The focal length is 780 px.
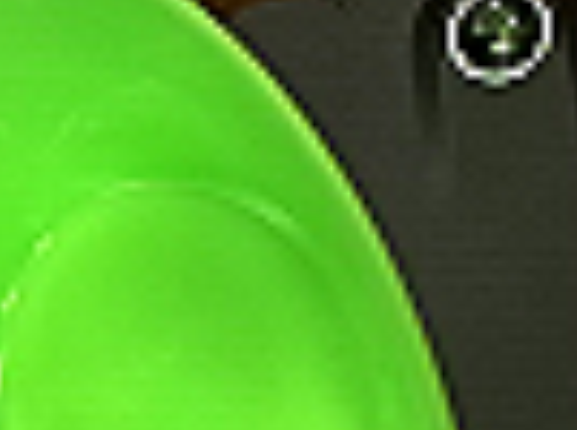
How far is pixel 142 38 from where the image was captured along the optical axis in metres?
0.133

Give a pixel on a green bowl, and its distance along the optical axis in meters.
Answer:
(12,339), 0.184 meters

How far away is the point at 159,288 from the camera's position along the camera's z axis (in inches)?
6.65

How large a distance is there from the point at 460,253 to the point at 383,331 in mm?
357

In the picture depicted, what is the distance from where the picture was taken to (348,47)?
1.630 ft

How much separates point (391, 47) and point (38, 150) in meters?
0.350

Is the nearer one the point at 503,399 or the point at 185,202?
the point at 185,202

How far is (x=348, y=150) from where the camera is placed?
0.496 meters

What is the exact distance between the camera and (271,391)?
6.16 inches

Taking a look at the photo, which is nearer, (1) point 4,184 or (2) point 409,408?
(2) point 409,408

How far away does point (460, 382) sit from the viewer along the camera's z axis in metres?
0.431

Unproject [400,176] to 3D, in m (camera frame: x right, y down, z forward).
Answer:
(0.069, -0.024, 0.482)

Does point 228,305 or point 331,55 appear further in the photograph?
point 331,55

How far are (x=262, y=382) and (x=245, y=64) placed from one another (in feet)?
0.229

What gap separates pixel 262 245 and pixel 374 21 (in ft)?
1.192

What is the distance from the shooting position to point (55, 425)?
0.178m

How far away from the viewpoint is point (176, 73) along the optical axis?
0.135m

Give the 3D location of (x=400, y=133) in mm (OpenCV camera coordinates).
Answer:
(68, -50, 475)
